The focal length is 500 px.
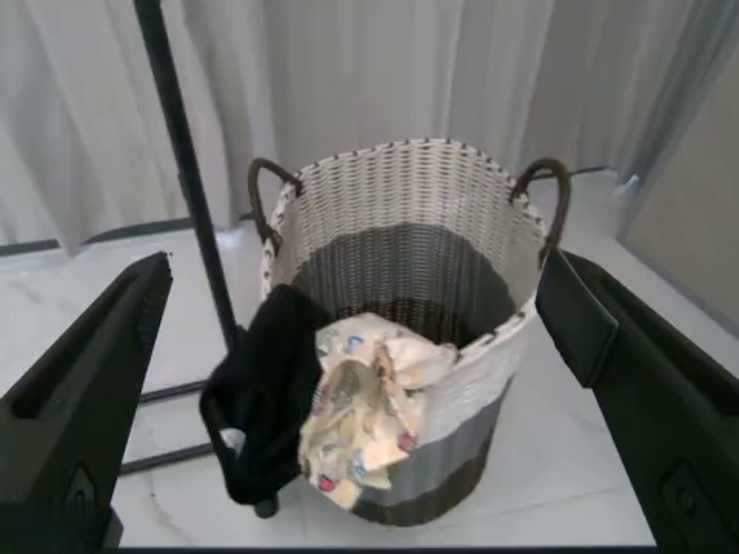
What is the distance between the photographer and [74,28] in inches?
38.20

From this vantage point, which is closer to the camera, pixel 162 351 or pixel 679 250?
pixel 162 351

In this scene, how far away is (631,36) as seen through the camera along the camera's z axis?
1.319 meters

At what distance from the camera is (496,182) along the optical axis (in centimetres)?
73.2

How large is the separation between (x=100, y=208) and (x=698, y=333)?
1.394m

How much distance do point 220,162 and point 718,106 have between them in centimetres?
105.6

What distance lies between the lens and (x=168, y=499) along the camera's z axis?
0.757m

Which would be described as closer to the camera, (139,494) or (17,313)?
(139,494)

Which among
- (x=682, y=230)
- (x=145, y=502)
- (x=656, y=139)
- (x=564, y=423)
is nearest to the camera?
(x=145, y=502)

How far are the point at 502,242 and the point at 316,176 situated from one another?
28.6 centimetres

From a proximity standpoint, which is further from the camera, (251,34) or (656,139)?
(656,139)

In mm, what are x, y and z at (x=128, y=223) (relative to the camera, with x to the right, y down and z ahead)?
(-632, -139, 1252)

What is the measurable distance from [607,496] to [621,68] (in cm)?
108.6

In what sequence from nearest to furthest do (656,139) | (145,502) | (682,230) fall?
1. (145,502)
2. (682,230)
3. (656,139)

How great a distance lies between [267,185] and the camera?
3.953 feet

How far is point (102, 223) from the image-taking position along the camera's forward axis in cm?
122.7

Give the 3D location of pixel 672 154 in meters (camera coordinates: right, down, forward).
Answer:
(0.664, -0.271, 1.173)

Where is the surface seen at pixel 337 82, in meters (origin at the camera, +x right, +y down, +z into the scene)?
(-0.078, -0.460, 1.180)

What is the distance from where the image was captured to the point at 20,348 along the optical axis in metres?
0.961

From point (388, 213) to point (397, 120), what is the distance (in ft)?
1.919

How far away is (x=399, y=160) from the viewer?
75.1 cm

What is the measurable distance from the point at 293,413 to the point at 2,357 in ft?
2.905

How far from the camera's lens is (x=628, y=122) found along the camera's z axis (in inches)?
58.32
